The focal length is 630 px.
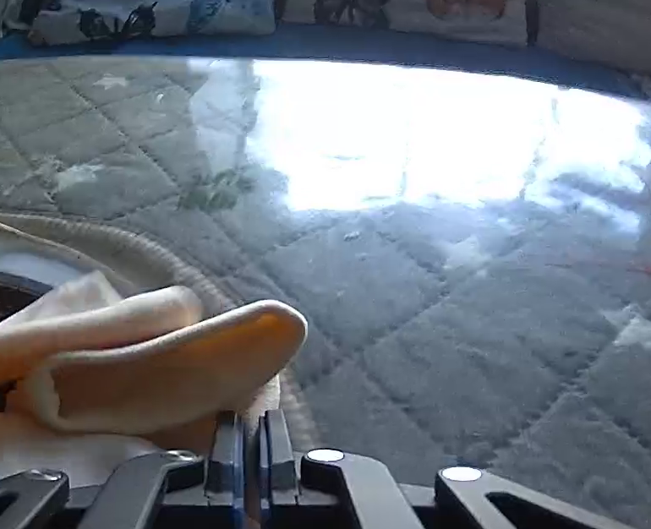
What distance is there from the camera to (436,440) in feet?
0.563

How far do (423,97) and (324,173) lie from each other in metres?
0.107

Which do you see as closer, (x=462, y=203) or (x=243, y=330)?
(x=243, y=330)

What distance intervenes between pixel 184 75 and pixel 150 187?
12.9 cm

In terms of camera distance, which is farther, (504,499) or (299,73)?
(299,73)

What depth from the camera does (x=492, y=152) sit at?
302mm

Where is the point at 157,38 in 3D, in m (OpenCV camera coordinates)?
(-0.373, -0.520, 1.329)

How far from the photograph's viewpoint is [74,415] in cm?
11.7

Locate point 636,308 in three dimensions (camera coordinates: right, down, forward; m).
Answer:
(0.119, 0.016, 0.219)

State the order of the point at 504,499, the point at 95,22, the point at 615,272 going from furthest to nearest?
the point at 95,22
the point at 615,272
the point at 504,499

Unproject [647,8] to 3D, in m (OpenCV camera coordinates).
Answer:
(0.840, -0.648, 1.358)

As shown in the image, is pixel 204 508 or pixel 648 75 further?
pixel 648 75

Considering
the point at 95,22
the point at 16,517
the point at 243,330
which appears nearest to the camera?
the point at 16,517

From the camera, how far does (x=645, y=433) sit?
0.174m

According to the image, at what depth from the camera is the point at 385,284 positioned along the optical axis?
22.3 centimetres

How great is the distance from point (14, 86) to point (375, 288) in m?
0.283

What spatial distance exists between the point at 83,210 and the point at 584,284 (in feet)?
0.675

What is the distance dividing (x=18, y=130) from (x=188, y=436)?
25.0cm

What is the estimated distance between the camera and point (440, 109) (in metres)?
0.338

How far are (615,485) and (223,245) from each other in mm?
161

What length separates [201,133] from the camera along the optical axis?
1.007 feet

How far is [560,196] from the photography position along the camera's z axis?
0.905 ft

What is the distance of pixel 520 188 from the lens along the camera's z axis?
278mm
